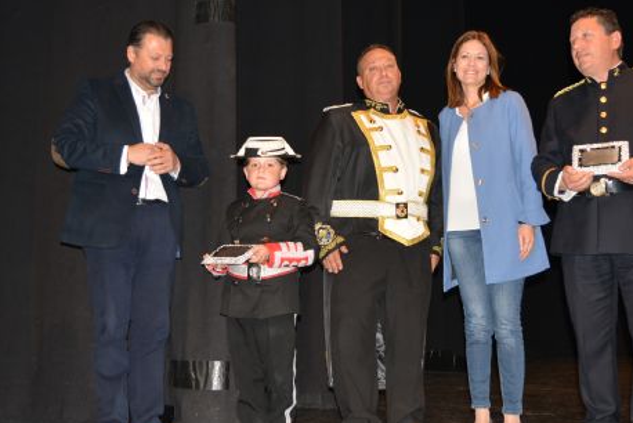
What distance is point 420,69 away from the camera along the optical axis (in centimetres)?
683

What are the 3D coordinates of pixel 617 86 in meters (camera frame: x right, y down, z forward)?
(1.14, -0.48, 3.44)

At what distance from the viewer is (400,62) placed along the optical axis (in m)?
5.99

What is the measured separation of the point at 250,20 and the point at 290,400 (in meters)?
2.45

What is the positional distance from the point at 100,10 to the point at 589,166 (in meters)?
2.42

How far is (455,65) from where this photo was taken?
3.76m

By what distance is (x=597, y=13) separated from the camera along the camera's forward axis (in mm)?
3463

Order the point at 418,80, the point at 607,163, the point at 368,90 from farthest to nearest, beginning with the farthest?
the point at 418,80 → the point at 368,90 → the point at 607,163

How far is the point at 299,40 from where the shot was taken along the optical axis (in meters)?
5.13

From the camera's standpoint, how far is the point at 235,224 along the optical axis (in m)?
3.68

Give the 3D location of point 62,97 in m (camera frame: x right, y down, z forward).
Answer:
(-1.23, -0.55, 4.37)

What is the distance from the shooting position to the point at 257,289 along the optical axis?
11.6 feet

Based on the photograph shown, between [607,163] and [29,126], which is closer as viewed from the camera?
[607,163]

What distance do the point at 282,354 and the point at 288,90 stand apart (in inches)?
78.6

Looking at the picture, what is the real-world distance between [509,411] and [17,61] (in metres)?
2.92

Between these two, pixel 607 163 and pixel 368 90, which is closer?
pixel 607 163

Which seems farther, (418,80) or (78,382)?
(418,80)

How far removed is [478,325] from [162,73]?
165 cm

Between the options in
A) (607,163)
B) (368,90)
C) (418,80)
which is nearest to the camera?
(607,163)

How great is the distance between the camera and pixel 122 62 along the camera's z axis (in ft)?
14.2

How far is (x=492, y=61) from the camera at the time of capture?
372 centimetres

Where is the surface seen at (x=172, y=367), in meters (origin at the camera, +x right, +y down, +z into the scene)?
(-0.65, 0.70, 4.03)

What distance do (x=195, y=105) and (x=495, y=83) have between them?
134 cm
